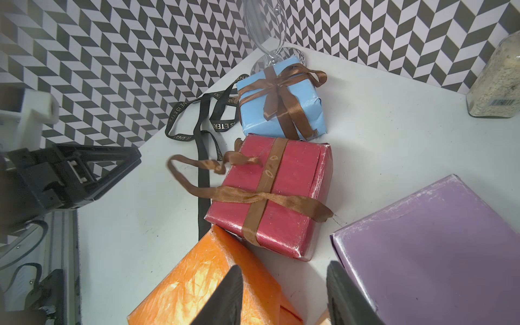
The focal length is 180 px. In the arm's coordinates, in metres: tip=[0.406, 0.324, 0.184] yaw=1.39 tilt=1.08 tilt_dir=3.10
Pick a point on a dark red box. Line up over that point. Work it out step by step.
Dark red box: pixel (288, 230)
Spot straight below the gripper: (309, 290)
Offset right in the image ~ -0.010 m
Offset up in the image ~ 0.048 m
Image right, in the arm's axes = (cos(yaw), sin(yaw)) = (cos(1.39), sin(1.39)) = (0.180, 0.984)
Image up, in the arm's axes = (-sin(yaw), cos(yaw)) = (-0.984, 0.180)
Move = offset right * image right + offset up * image up = -0.010 * (0.180, 0.984) + 0.048 * (-0.984, 0.180) = (-0.049, -0.001) m
Goal = tip + move = (0.406, 0.324) + (-0.049, -0.001) = (0.357, 0.323) m
Distance to move = sqrt((-0.049)**2 + (-0.001)**2) = 0.049 m
Already lined up (within 0.02 m)? 0.049 >= 0.02, so no
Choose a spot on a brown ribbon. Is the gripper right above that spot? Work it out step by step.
Brown ribbon: pixel (282, 104)
Spot straight below the gripper: (309, 290)
Offset right in the image ~ -0.007 m
Offset up in the image ~ 0.235 m
Image right, in the arm's axes = (cos(yaw), sin(yaw)) = (cos(1.39), sin(1.39)) = (0.180, 0.984)
Image up, in the arm's axes = (-sin(yaw), cos(yaw)) = (-0.984, 0.180)
Move = offset right * image right + offset up * image up = -0.007 * (0.180, 0.984) + 0.235 * (-0.984, 0.180) = (-0.232, 0.035) m
Goal = tip + move = (0.406, 0.324) + (-0.232, 0.035) = (0.174, 0.359) m
Distance to move = sqrt((-0.232)**2 + 0.035**2) = 0.235 m
Lined up (within 0.02 m)? 0.235 >= 0.02, so no
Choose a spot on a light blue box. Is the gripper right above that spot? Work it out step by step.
Light blue box: pixel (255, 124)
Spot straight below the gripper: (309, 290)
Offset right in the image ~ -0.055 m
Offset up in the image ~ 0.212 m
Image right, in the arm's axes = (cos(yaw), sin(yaw)) = (cos(1.39), sin(1.39)) = (0.180, 0.984)
Image up, in the arm's axes = (-sin(yaw), cos(yaw)) = (-0.984, 0.180)
Move = offset right * image right + offset up * image up = -0.055 * (0.180, 0.984) + 0.212 * (-0.984, 0.180) = (-0.219, -0.016) m
Goal = tip + move = (0.406, 0.324) + (-0.219, -0.016) = (0.187, 0.308) m
Distance to move = sqrt((-0.219)**2 + (-0.016)**2) = 0.220 m
Lined up (within 0.02 m)? 0.220 >= 0.02, so no
